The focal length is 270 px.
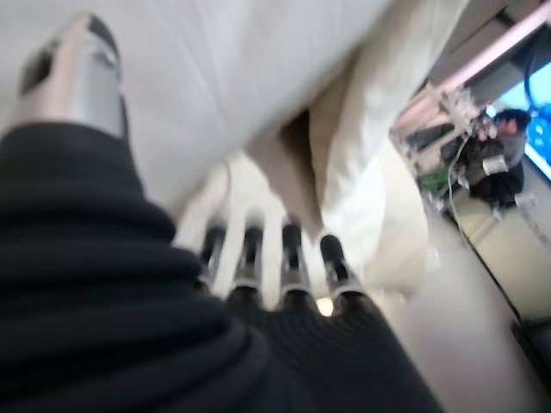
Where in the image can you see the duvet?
(216, 69)

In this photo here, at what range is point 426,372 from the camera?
1.183 meters
